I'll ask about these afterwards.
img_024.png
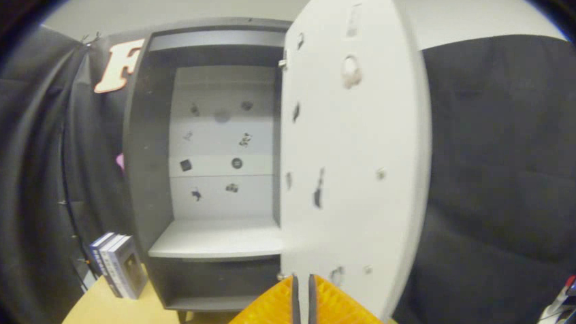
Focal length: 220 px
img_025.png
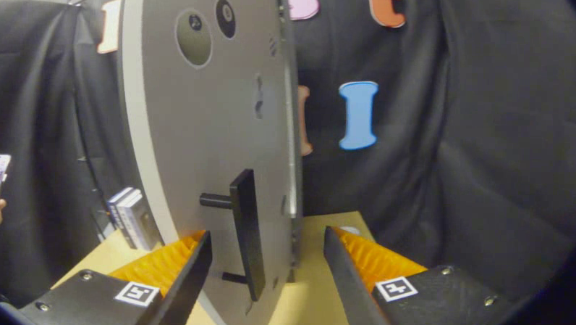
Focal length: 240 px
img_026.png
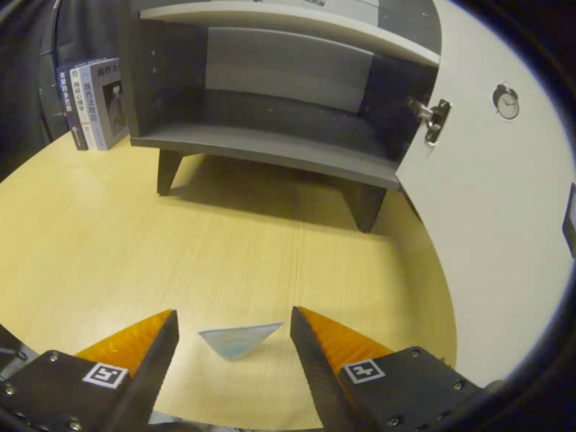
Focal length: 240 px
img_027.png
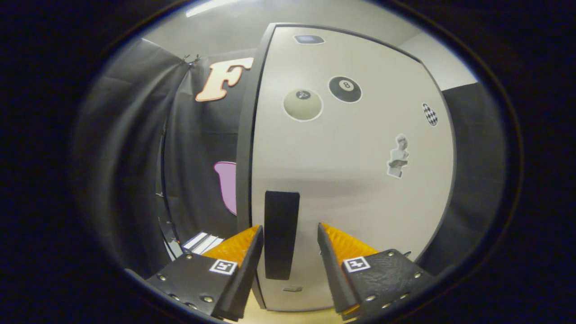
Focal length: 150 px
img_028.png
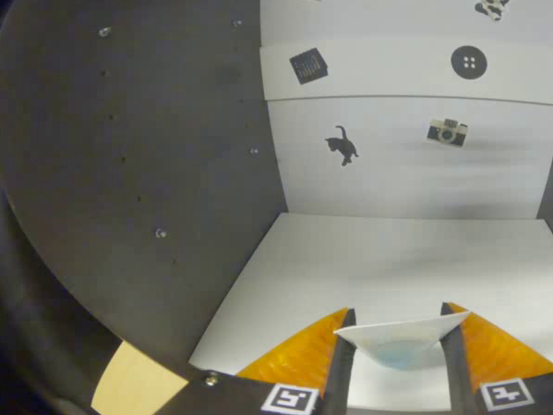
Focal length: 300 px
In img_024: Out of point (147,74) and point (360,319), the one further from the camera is point (147,74).
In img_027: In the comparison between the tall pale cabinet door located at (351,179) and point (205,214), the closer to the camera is the tall pale cabinet door located at (351,179).
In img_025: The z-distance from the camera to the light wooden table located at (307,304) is 0.54 m.
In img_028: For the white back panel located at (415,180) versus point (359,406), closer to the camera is point (359,406).
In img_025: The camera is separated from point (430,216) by 1.03 m.
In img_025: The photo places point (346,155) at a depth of 1.01 m.
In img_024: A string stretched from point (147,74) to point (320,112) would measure 0.45 m.
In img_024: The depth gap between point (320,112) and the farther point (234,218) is 0.45 m.
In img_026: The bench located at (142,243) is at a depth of 0.26 m.
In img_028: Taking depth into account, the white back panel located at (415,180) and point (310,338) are 0.28 m apart.
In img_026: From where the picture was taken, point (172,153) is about 0.30 m away.
